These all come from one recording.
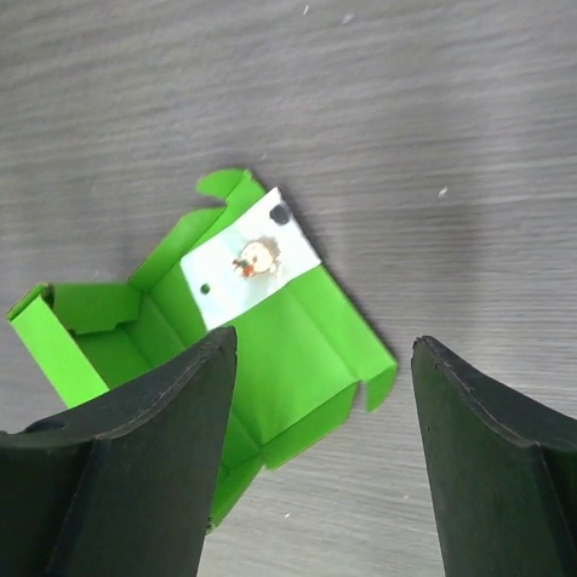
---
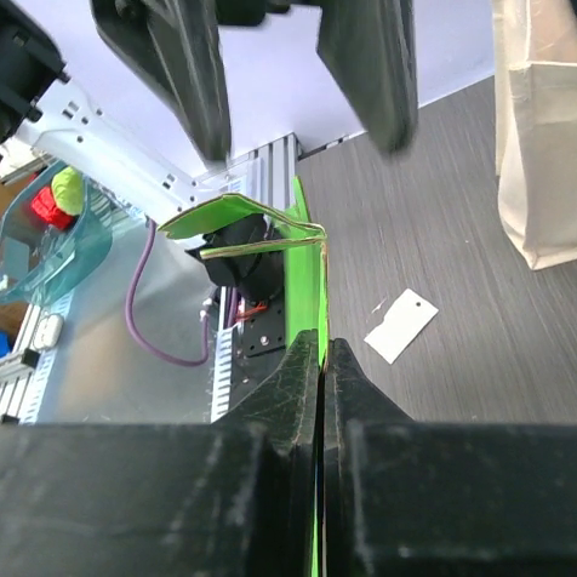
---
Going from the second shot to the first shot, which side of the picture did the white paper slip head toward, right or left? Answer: left
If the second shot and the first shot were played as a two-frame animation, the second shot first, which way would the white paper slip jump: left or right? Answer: left
